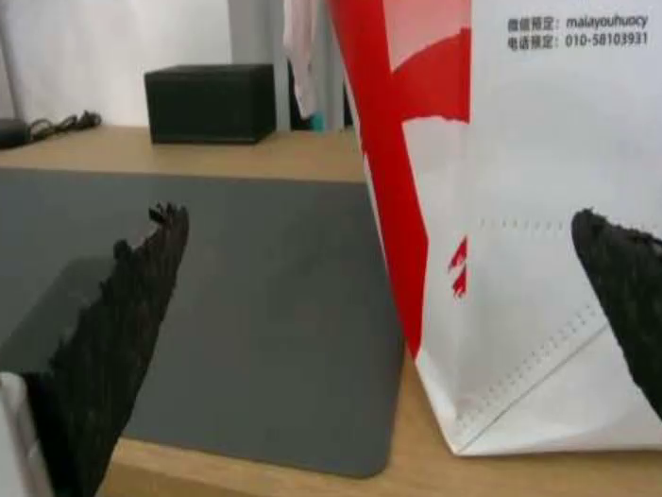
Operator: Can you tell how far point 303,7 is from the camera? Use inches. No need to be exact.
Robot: Approximately 12 inches.
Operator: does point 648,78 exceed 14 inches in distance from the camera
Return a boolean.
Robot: False
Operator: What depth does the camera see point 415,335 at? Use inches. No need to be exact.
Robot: Approximately 10 inches.
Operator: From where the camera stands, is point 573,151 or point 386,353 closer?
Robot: Point 573,151.
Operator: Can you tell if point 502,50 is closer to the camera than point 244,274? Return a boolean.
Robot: True
